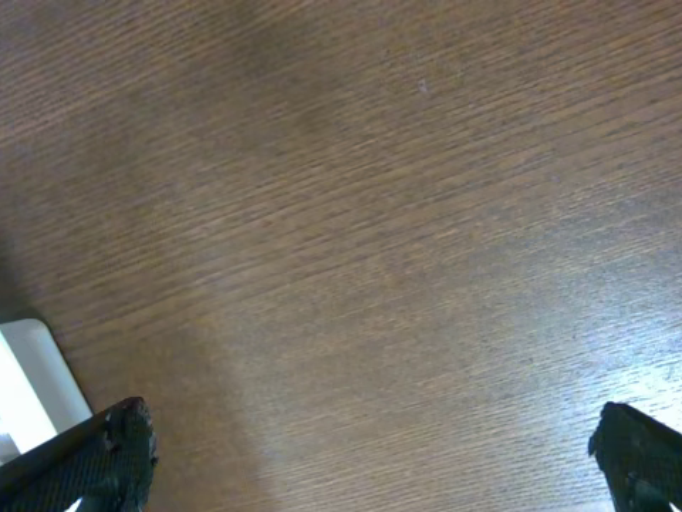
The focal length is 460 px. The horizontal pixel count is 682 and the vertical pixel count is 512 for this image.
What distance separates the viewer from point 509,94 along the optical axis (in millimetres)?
185

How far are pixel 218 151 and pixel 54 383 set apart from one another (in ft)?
0.450

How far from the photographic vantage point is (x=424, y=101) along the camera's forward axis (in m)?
0.190

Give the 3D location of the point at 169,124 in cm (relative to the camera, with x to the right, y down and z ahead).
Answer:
(-7.6, -5.8, 21.0)

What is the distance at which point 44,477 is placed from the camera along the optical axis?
6.8cm

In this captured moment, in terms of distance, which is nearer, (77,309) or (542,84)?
(542,84)

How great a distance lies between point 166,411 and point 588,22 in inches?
10.35

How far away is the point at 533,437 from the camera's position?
0.214 m

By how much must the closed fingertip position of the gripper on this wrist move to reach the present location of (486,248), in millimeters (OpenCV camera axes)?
(58, -38, 104)

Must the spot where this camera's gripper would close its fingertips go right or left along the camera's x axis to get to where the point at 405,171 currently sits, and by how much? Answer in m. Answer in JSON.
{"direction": "right", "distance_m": 0.021}

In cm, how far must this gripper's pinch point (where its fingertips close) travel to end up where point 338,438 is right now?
14.7

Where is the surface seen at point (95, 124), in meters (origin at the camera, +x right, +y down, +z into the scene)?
(-0.110, -0.059, 0.215)

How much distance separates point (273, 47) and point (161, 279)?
0.388 ft

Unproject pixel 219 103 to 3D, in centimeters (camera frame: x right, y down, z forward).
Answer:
(-5.2, -6.7, 20.4)

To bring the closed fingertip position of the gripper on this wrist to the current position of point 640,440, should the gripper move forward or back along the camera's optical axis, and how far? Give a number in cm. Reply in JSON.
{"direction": "back", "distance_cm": 1.8}

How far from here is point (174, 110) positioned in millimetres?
208

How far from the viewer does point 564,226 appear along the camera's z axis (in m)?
0.192

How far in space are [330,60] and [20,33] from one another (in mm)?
139

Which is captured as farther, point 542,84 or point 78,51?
point 78,51

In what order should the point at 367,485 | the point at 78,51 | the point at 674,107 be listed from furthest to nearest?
the point at 367,485 > the point at 78,51 > the point at 674,107

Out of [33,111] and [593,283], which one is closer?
[593,283]

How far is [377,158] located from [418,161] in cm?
1.8

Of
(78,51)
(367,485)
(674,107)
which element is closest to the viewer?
(674,107)

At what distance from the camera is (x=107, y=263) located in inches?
9.02

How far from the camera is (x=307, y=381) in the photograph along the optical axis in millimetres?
226

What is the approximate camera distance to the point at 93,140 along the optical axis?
21.7cm

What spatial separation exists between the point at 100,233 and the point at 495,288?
186 mm
